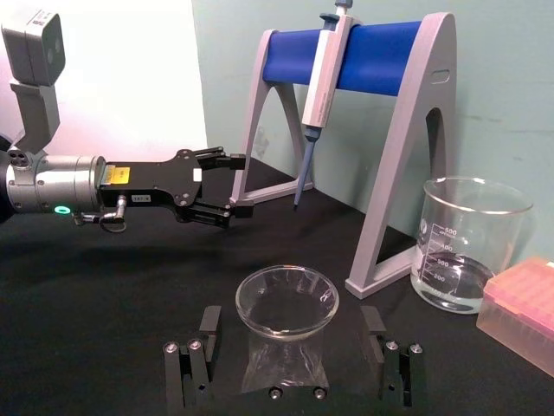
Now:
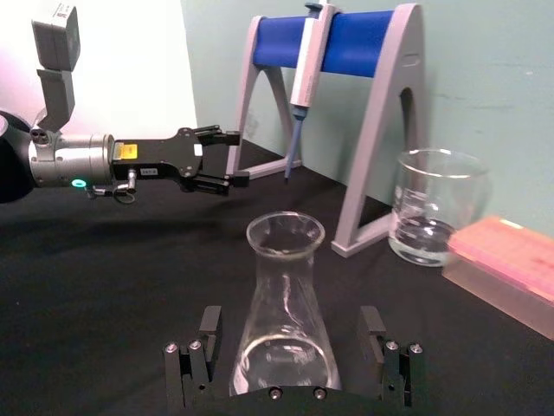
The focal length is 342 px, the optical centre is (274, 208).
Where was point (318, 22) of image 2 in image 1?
[334, 34]
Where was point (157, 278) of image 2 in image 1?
[146, 317]
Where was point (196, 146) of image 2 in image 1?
[195, 170]
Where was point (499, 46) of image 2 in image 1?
[544, 61]
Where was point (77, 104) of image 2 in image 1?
[86, 119]
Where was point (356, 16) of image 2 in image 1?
[377, 28]
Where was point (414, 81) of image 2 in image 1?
[443, 101]
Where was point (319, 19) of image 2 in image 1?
[336, 31]
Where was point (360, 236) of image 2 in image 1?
[378, 274]
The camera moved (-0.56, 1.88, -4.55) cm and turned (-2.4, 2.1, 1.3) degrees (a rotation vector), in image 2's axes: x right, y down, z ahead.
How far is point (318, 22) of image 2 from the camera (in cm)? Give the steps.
Same point in image 1: (334, 34)
Lens distortion: small
Without the rotation = (334, 34) rotated by (2.4, -2.1, -1.3) degrees = (318, 15)
Disparity in y = 15 - 22 = -7 px, too small to triangulate
Depth by eye ≈ 40.0 cm
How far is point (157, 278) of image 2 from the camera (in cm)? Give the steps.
Same point in image 1: (146, 317)
Lens distortion: small
Without the rotation = (146, 317) rotated by (2.4, -2.1, -1.3) degrees = (136, 306)
Disparity in y = 306 - 278 = 28 px
Pixels from centre = 306 - 208 = 98 px
Depth = (focal length * move down - pixels from centre * move ahead) / disparity = (342 * 1.88 - 98 * (-4.55)) / 28 = (642.96 - (-445.9)) / 28 = 1088.86 / 28 = 38.9 cm
